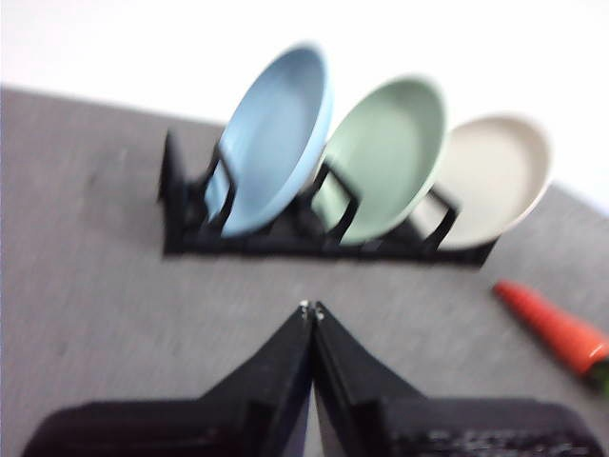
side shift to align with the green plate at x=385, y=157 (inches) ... 3.4 right
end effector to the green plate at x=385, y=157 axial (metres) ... 0.384
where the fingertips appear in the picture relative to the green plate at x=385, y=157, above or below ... below
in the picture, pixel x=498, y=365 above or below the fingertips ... below
